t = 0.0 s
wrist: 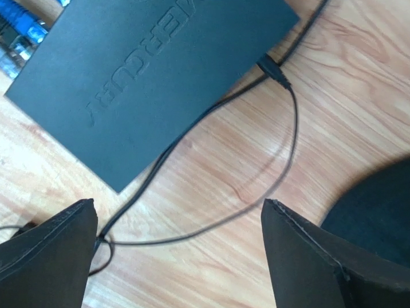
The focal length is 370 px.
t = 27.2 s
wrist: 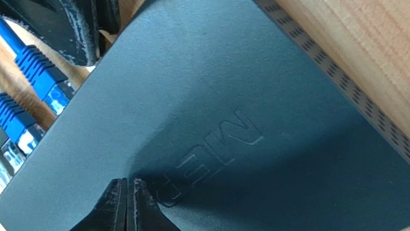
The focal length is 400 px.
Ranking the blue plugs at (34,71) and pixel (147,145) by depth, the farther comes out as the blue plugs at (34,71).
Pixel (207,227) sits 14.1 centimetres from the camera.
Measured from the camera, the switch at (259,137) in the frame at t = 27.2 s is 12.5 centimetres away.
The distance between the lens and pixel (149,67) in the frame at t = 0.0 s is 21.5 centimetres.
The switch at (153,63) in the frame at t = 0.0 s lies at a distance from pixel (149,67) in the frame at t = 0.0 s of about 0.3 centimetres.
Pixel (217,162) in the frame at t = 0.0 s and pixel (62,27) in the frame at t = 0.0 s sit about 13.3 centimetres from each other.
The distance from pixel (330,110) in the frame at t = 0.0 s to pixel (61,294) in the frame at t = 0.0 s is 19.8 centimetres.
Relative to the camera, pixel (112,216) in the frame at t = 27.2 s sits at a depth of 10.3 centimetres.
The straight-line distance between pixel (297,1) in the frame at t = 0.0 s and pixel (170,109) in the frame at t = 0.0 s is 9.6 centimetres.
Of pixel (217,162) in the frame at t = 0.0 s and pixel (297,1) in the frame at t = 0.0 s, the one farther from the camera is pixel (217,162) in the frame at t = 0.0 s.
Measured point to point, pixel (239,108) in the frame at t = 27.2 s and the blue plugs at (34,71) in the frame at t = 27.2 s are 9.3 centimetres apart.
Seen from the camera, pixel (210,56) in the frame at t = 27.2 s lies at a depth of 12.4 centimetres.
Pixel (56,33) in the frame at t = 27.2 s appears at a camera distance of 13.3 centimetres.
